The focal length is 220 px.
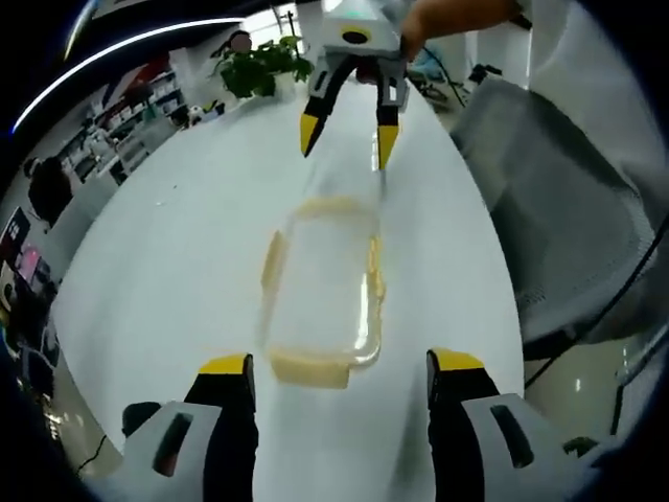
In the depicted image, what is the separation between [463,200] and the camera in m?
0.265

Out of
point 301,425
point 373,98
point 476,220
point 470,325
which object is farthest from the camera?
point 373,98

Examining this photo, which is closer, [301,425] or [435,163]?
[301,425]

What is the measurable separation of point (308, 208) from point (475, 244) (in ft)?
0.683

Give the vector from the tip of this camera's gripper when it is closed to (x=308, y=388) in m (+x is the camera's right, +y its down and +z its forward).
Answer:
(-0.023, 0.061, 0.031)

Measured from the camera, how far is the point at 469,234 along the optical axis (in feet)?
0.754

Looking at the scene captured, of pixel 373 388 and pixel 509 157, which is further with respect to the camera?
pixel 509 157

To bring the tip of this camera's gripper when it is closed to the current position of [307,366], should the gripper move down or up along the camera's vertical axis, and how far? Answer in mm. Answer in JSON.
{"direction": "down", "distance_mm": 45}

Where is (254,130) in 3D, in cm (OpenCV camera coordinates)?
(-23.4, -33.0, 50.7)

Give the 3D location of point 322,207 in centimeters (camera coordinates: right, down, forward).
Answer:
(-2.3, -5.6, 27.7)

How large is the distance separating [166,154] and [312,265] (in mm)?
828

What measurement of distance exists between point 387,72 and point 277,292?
0.836 feet

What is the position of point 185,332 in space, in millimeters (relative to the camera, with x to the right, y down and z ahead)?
(-171, 89, 190)

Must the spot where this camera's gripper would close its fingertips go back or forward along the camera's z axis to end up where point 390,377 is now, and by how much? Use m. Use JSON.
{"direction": "forward", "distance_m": 0.031}

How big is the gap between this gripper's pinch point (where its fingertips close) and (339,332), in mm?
61

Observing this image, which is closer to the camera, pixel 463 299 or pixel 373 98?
pixel 463 299

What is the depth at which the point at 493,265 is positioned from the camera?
0.662ft

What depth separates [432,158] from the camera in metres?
0.332

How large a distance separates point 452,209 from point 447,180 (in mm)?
67

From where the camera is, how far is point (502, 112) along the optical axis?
25.9 cm

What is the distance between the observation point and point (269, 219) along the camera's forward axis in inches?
10.85

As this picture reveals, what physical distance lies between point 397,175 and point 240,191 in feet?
0.807

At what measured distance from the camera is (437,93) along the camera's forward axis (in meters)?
2.797

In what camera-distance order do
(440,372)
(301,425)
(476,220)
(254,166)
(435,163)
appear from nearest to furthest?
(440,372) → (301,425) → (476,220) → (435,163) → (254,166)

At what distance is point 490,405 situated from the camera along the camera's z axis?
49 mm

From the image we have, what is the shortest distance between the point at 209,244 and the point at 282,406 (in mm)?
222

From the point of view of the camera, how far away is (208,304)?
0.685 ft
